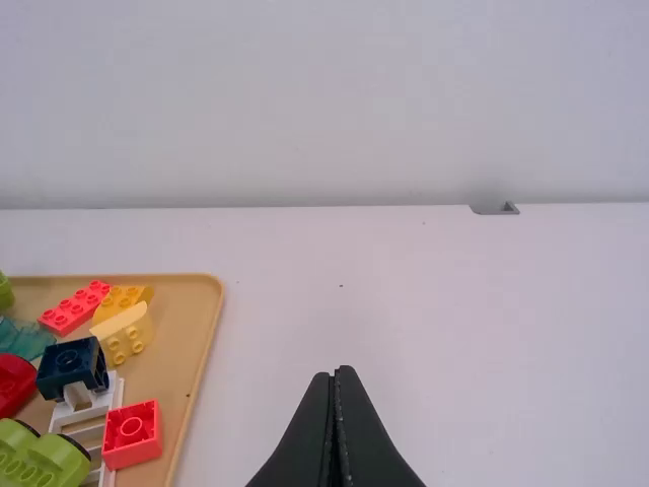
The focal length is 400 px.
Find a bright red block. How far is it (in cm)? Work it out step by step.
Position in the image: (133, 435)
Opposite edges: (124, 406), (138, 462)
Apparent size = sqrt((138 - 124)**2 + (462 - 406)**2) = 58 px
True size ~ 3.7 cm
Distance = focal length * true size / apparent size = 400 * 3.7 / 58 = 25.5 cm
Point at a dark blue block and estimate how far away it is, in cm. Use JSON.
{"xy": [74, 368], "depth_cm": 26.0}
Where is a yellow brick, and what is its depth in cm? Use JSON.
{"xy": [135, 296], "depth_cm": 36.8}
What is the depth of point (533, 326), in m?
0.37
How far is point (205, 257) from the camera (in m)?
0.46
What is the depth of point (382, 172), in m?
0.57
